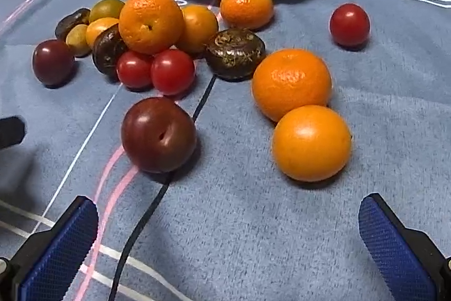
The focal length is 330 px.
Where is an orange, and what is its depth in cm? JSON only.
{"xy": [291, 79], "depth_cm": 16.9}
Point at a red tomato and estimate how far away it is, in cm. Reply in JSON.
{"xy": [173, 69], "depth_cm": 20.9}
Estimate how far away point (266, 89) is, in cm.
17.5
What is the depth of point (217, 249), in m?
0.14
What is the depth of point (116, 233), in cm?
15.4
